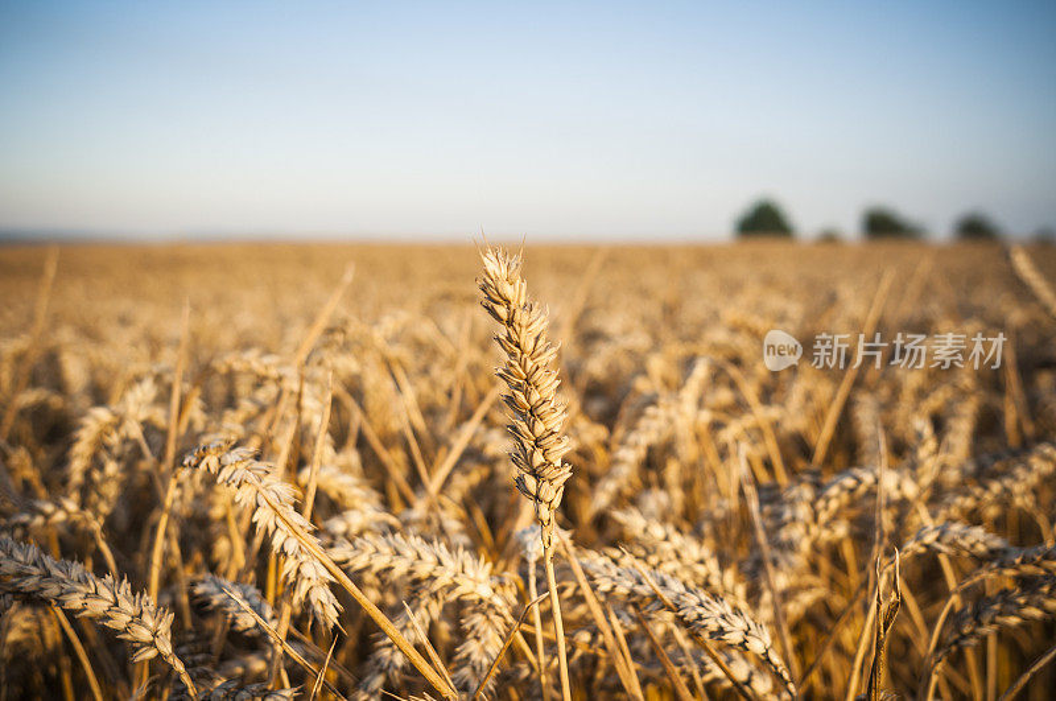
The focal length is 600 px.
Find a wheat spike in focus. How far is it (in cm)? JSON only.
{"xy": [528, 386], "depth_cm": 18.6}
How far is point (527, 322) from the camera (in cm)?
18.1
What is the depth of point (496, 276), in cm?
17.7
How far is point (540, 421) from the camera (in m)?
0.187
